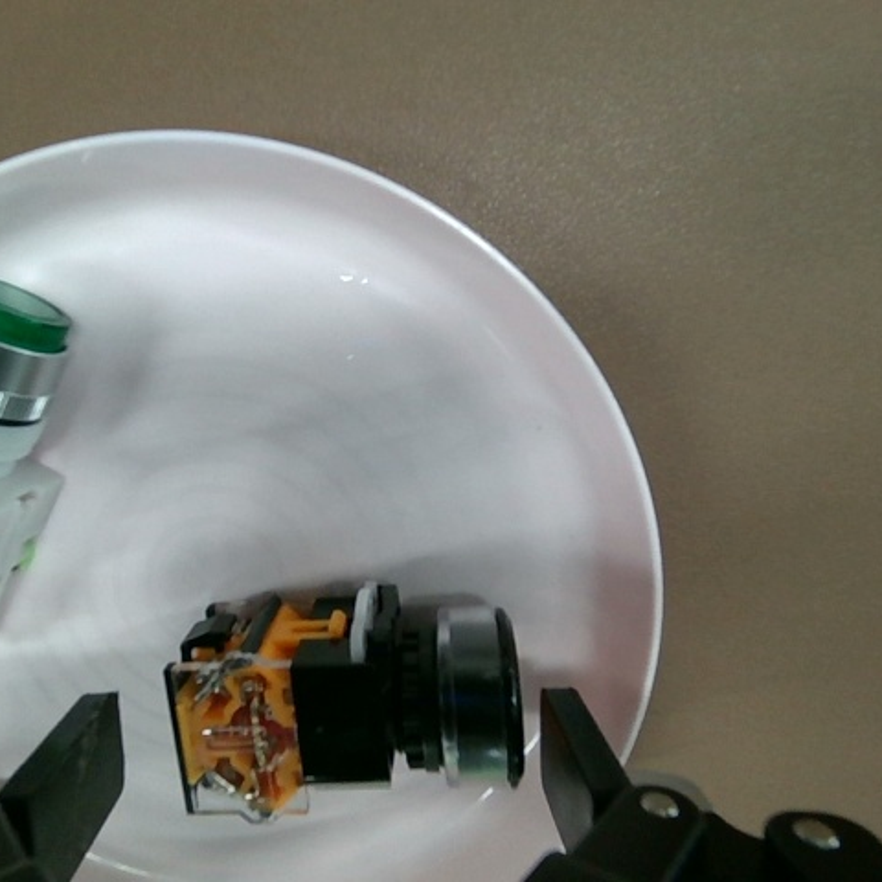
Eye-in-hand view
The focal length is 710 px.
[request] Sideways and up-down adjustment to point the claw at the white plate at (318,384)? Tell me briefly.
[reply] I'd say 0.1 centimetres to the left and 7.3 centimetres up.
